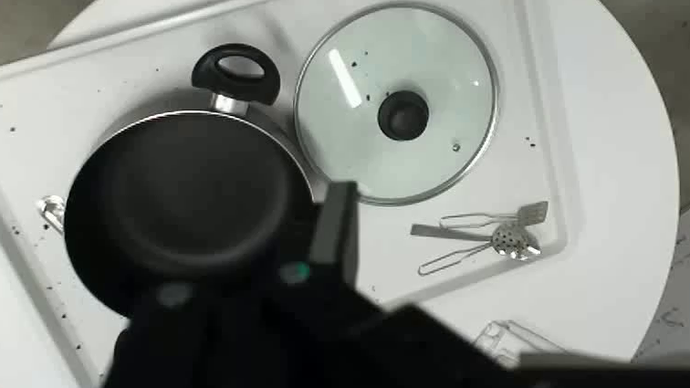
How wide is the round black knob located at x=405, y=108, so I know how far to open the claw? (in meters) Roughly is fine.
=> 0.06 m.
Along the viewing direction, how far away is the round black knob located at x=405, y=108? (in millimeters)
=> 759 mm.
